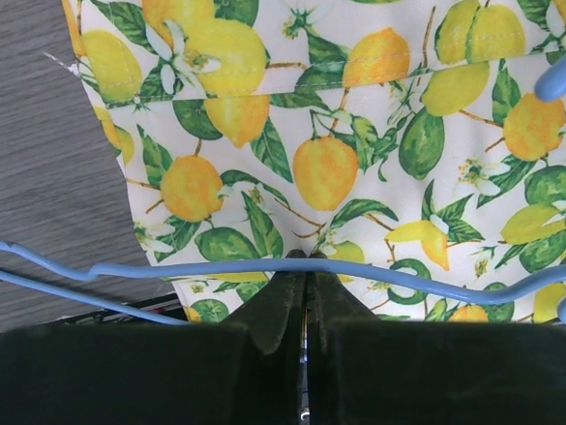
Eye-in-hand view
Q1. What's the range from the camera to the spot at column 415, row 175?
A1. ~0.152m.

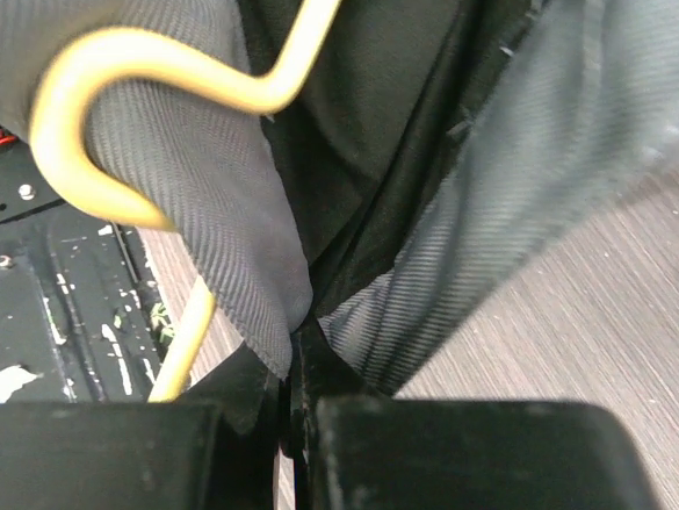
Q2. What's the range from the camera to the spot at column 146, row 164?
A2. ~0.087m.

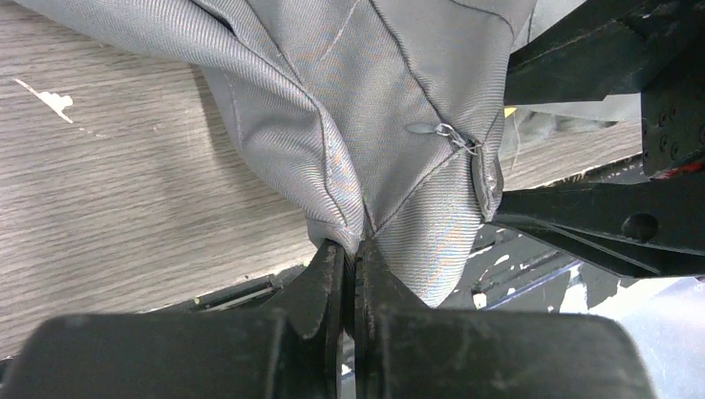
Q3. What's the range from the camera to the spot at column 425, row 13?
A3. ~0.161m.

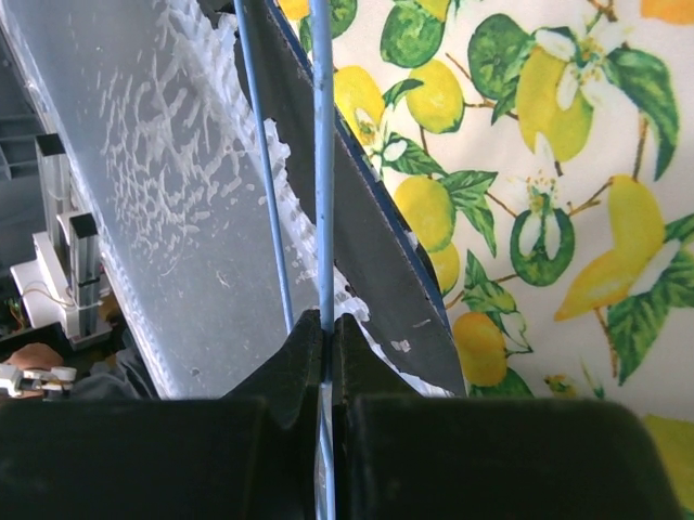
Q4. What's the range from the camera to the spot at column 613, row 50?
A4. ~0.090m.

